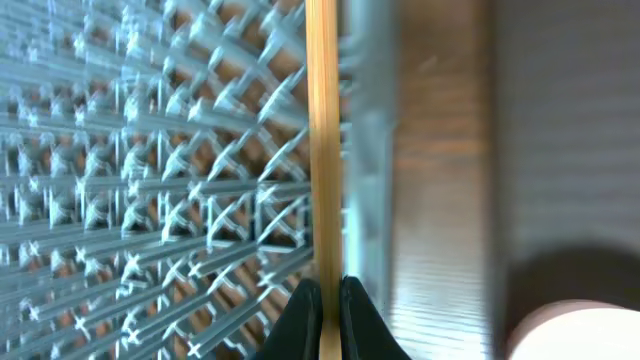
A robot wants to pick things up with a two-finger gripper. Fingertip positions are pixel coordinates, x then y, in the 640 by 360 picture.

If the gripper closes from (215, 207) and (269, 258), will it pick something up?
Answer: No

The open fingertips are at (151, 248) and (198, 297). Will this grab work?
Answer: No

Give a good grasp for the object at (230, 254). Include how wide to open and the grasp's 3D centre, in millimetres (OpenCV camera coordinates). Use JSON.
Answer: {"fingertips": [[215, 236], [230, 281]], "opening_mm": 35, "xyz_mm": [-75, 59, 242]}

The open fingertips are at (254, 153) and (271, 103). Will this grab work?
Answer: No

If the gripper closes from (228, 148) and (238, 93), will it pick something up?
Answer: Yes

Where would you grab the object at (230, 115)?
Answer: [[227, 148], [242, 92]]

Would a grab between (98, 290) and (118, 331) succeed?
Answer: Yes

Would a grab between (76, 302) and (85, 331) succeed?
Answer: No

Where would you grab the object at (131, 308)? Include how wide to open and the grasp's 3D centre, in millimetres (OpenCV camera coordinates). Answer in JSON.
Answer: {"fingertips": [[95, 296], [110, 332]], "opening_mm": 34, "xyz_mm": [-191, 116, 279]}

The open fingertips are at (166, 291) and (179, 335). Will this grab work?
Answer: Yes

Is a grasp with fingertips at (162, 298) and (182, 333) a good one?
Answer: Yes

